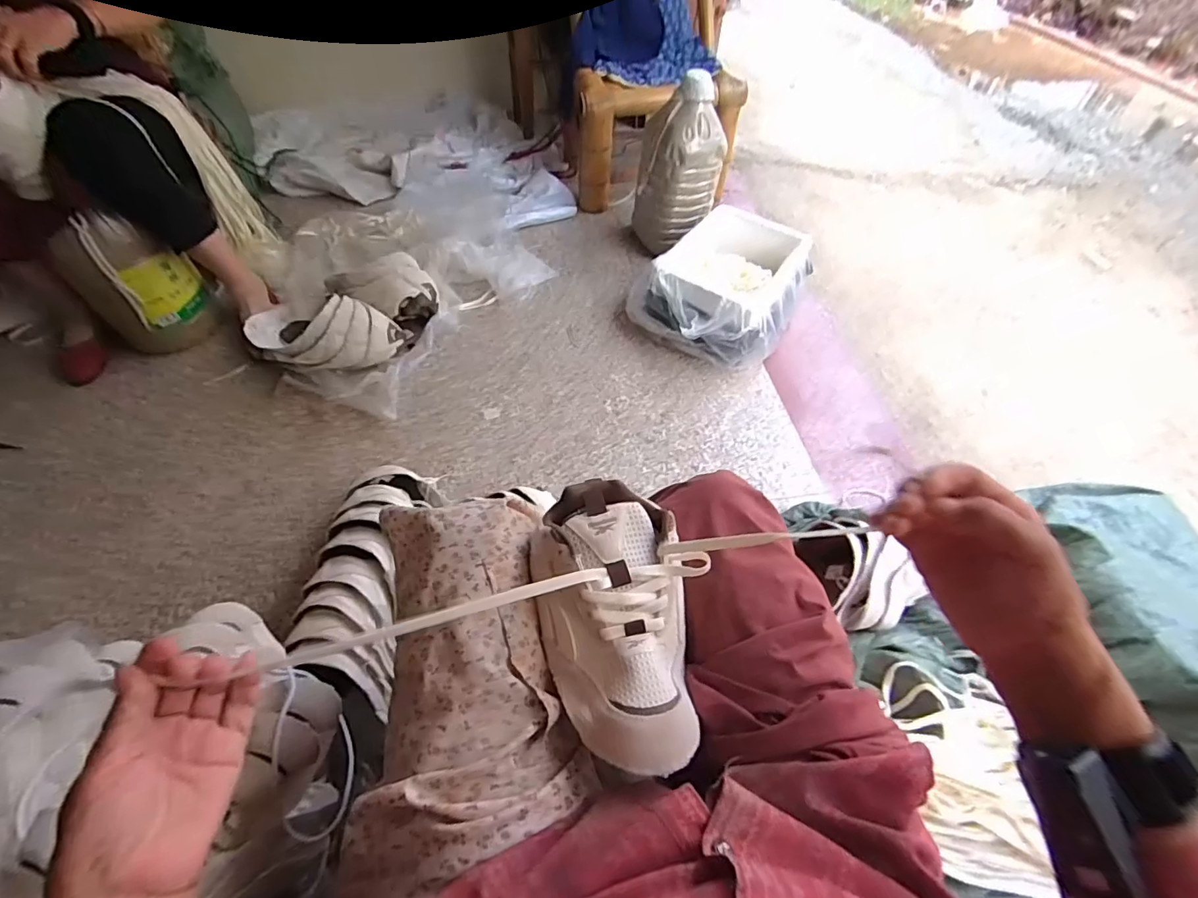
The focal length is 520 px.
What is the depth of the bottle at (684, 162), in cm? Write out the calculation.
Edges: (702, 69), (661, 254)
Actual size ≈ 47.5 cm
Size in the image = √((702 - 661)² + (254 - 69)²) = 189 px
Distance from the camera = focal length · actual size / size in the image = 520 · 47.5 / 189 = 130.7 cm
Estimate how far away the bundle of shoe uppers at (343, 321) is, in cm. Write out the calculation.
Edges: (262, 359), (431, 277)
Actual size ≈ 40.6 cm
Size in the image = √((431 - 262)² + (359 - 277)²) = 188 px
Distance from the camera = focal length · actual size / size in the image = 520 · 40.6 / 188 = 112.3 cm
